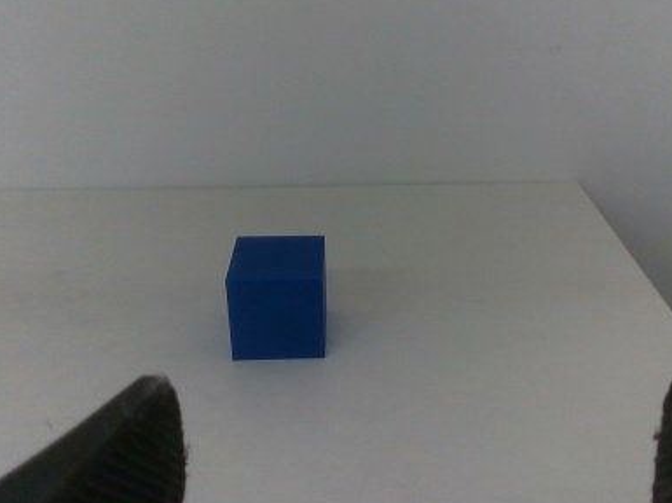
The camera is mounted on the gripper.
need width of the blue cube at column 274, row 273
approximately 2.0 inches
